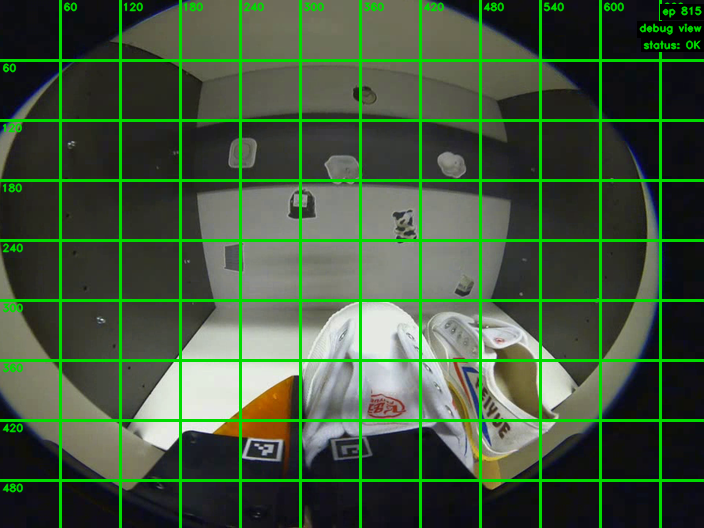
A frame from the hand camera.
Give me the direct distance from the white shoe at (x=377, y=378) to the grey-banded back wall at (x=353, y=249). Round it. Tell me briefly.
Just about 9 inches.
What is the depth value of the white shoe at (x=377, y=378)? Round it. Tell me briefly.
The depth is 5 inches.
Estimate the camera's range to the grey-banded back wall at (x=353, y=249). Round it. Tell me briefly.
It's about 13 inches away.
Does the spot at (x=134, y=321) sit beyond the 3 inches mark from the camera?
Yep
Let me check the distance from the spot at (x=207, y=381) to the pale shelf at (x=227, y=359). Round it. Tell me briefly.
It's about 2 inches.
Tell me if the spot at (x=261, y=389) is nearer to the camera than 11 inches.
Yep
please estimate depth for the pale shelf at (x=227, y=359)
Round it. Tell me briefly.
9 inches.
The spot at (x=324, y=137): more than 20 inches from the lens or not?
Nope
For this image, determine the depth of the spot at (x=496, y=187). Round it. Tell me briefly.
Close to 13 inches.
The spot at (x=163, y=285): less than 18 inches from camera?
Yep
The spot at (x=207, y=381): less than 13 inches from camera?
Yep
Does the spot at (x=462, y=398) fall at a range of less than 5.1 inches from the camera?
Nope
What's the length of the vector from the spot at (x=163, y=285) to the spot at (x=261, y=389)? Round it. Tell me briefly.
Roughly 7 inches in a straight line.
